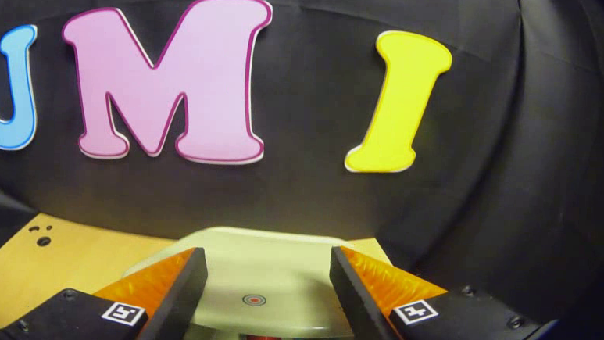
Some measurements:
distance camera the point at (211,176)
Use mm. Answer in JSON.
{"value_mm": 433}
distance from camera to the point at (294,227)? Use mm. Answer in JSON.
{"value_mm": 560}
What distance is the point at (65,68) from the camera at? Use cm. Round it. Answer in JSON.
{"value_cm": 24}
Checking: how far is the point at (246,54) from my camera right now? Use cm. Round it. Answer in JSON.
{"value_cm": 32}
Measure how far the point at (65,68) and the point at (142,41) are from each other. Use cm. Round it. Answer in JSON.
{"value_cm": 17}
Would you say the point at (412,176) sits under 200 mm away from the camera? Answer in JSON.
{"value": false}
